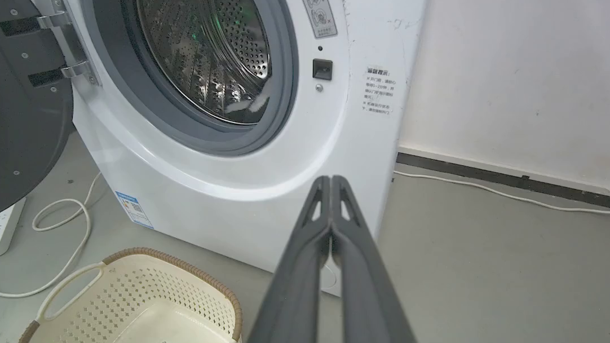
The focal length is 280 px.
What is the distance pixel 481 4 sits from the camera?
1.927ft

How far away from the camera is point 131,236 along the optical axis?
28.84 inches

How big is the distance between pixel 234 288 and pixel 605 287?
837mm

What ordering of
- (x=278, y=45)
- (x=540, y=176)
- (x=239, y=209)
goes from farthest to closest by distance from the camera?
(x=540, y=176)
(x=239, y=209)
(x=278, y=45)

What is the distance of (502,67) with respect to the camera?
643 mm

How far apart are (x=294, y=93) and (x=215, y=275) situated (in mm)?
475

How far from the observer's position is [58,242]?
72.8cm

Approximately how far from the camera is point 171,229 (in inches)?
26.15

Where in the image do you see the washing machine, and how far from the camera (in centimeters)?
(235, 192), 49.1 centimeters

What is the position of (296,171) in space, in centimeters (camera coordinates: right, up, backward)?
(-1.2, 0.0, -41.0)

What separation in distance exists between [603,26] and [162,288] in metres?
1.076

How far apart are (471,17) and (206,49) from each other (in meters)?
0.597

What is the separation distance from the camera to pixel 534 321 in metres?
0.521

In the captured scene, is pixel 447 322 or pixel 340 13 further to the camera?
pixel 447 322

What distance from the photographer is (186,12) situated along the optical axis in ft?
1.397

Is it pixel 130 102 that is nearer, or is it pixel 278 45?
pixel 278 45

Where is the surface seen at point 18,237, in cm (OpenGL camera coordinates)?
(-76.1, -17.6, -74.6)

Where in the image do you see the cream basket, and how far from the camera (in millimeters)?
(133, 317), 568 millimeters

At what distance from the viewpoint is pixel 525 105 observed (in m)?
0.668
